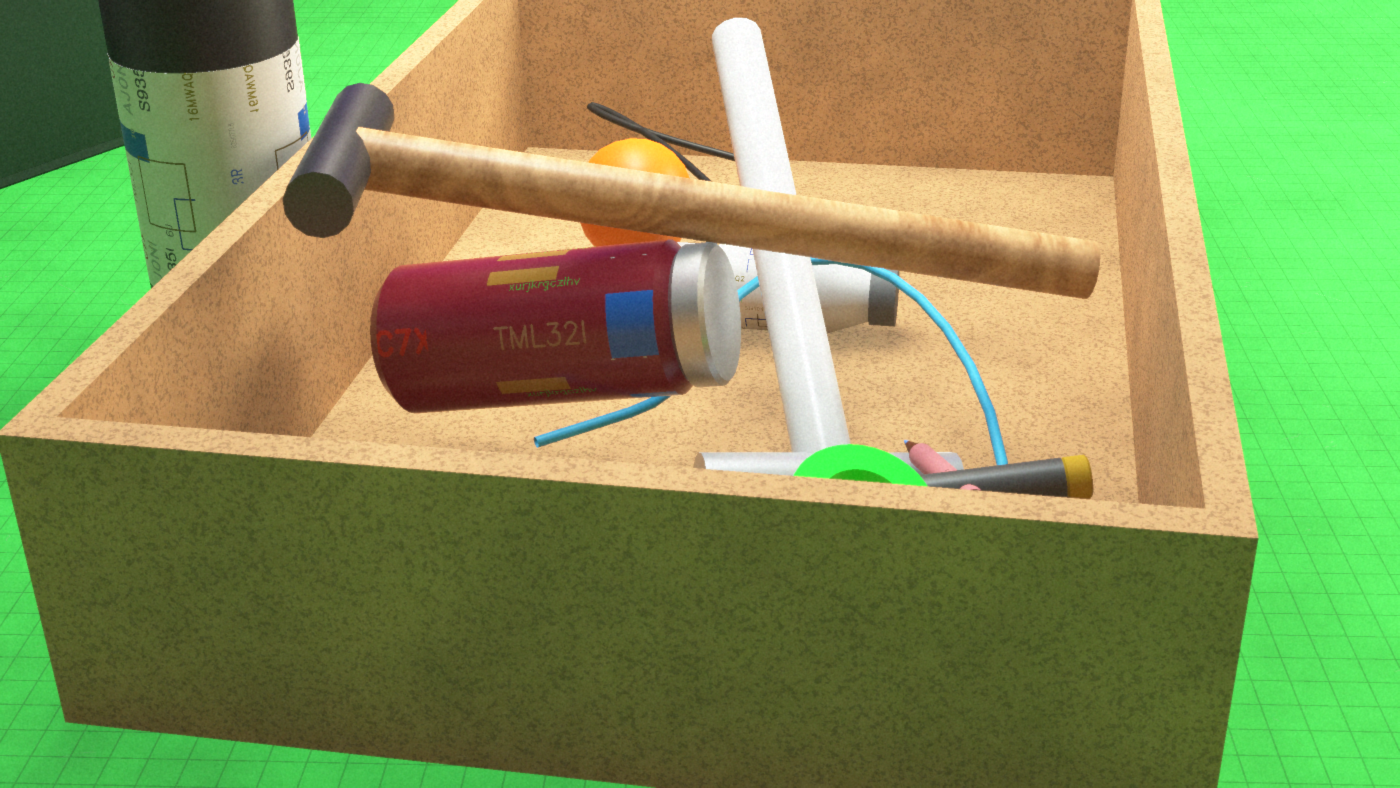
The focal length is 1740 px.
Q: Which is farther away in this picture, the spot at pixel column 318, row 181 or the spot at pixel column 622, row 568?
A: the spot at pixel column 318, row 181
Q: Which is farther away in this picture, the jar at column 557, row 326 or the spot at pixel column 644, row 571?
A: the jar at column 557, row 326
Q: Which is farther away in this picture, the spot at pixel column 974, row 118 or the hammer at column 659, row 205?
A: the spot at pixel column 974, row 118
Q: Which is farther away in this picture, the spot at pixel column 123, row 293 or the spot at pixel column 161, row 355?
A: the spot at pixel column 123, row 293
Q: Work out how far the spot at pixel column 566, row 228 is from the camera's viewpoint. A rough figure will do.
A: 101 centimetres
